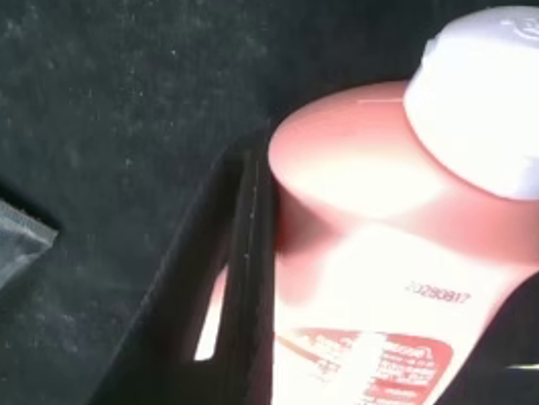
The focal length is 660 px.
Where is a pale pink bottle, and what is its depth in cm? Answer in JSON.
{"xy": [422, 165], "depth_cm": 11.1}
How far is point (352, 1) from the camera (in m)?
0.10
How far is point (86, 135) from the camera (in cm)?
12.9
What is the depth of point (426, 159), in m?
0.11
